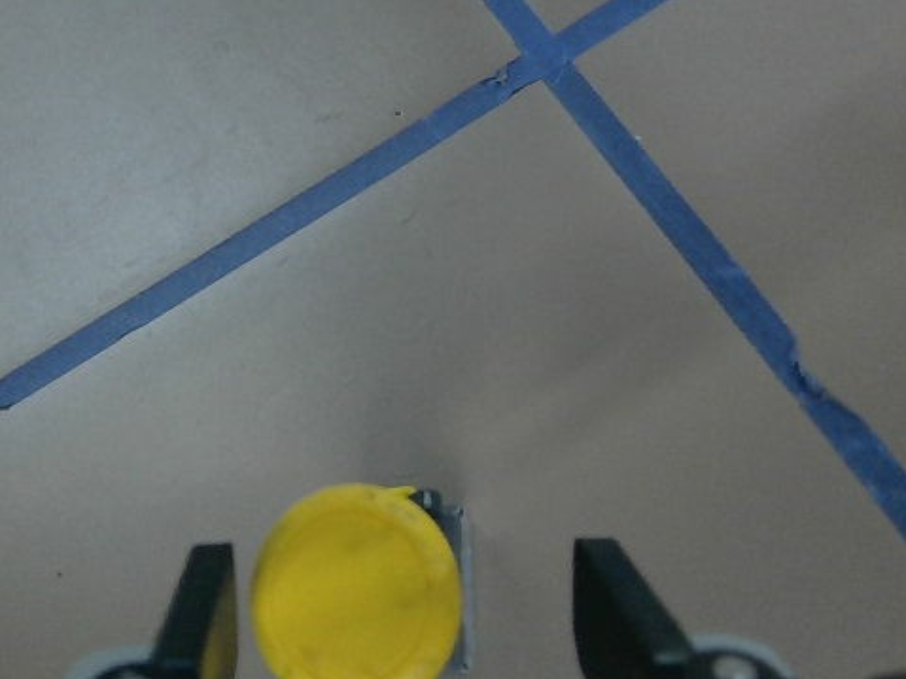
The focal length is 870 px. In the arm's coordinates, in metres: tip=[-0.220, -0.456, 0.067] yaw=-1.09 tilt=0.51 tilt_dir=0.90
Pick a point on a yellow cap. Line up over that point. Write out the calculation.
Yellow cap: pixel (356, 581)
Where the gripper would land: (403, 593)
Gap right in the image ~ -0.007 m
Gap up in the image ~ 0.001 m
Image right, in the arm's axes = (cos(yaw), sin(yaw)) = (cos(-1.09), sin(-1.09)) = (0.462, -0.887)
Image up, in the arm's axes = (-sin(yaw), cos(yaw)) = (0.887, 0.462)
Move = gap right * image right + gap up * image up = -0.007 * (0.462, -0.887) + 0.001 * (0.887, 0.462) = (-0.002, 0.007) m
Goal = tip + move = (-0.220, -0.456) + (-0.002, 0.007) = (-0.222, -0.449) m
Length of the move = sqrt((-0.002)**2 + 0.007**2) = 0.007 m
Lined up to begin with (within 0.02 m)? 0.007 < 0.02, so yes
